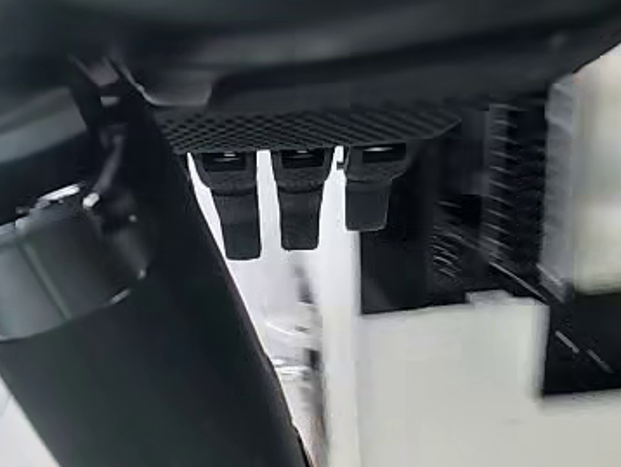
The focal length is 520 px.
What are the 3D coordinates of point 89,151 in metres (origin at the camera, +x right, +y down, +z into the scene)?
(-0.026, -0.009, 0.059)

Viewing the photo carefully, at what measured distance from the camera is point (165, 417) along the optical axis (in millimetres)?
67

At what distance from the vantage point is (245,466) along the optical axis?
0.253 ft

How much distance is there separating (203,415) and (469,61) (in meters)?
0.054

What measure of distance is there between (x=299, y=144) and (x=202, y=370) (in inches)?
1.94

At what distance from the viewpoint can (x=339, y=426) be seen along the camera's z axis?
0.818m

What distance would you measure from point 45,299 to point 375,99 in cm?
4.7

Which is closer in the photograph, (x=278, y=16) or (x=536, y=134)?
(x=278, y=16)

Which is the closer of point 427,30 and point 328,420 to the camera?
point 427,30

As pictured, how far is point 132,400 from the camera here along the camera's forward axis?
6.4 cm

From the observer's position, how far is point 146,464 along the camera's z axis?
0.226ft

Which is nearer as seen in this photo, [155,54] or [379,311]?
[155,54]

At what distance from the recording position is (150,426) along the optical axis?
6.6cm

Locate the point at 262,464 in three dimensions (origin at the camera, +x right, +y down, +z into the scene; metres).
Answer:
(-0.007, 0.037, 0.080)

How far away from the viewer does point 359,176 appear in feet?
0.472

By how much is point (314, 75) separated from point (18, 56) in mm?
32

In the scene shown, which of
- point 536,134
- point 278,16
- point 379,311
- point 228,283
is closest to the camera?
point 278,16

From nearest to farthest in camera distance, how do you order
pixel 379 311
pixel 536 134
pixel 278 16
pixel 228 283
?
pixel 278 16, pixel 228 283, pixel 536 134, pixel 379 311

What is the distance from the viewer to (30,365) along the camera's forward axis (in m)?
0.061

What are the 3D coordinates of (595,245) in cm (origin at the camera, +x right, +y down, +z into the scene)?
(24.3, 1.3, 49.2)

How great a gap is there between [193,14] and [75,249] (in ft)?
0.091

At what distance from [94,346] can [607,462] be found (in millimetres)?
1068

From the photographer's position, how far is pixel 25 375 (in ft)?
0.204
